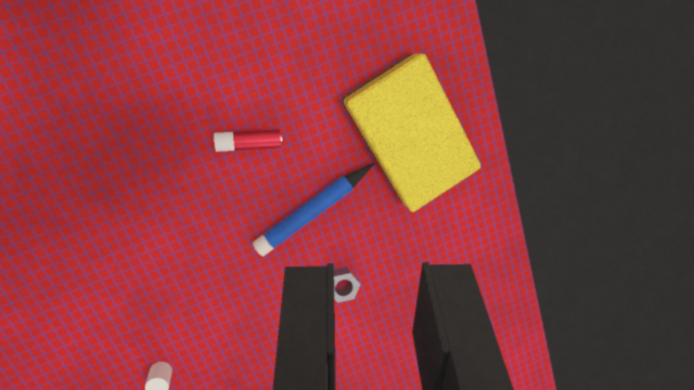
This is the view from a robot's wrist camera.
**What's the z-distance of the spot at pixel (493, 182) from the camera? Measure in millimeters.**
around 440 millimeters

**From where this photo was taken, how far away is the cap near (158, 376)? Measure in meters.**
around 0.402 meters

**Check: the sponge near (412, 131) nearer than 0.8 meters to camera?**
yes

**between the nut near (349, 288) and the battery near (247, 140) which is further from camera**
the nut

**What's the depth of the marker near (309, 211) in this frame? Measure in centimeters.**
around 39.6 centimeters

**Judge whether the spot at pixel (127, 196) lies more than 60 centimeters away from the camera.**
no

